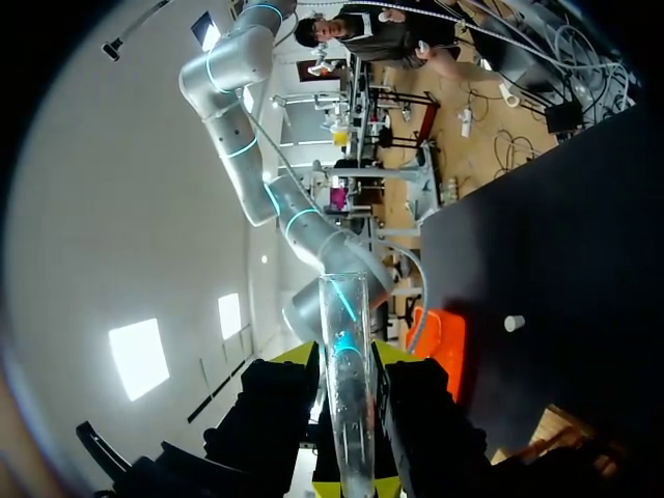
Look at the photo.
(1) distance from the spot at pixel column 213, row 108 to the spot at pixel column 343, row 174 (cm)? Leave out the unit.
Solution: 201
(2) Give me the direct distance from the spot at pixel column 295, row 110 to the spot at pixel column 229, row 306. Give it in cm. Leave out the unit.
Solution: 554
(3) Of the spot at pixel column 229, row 306 and the spot at pixel column 507, row 340, which has the smaller depth?
Solution: spot at pixel column 507, row 340
(4) How far does the spot at pixel column 213, row 108 lie from the point of view of this shot (cm)? Leave out the unit.
Solution: 30
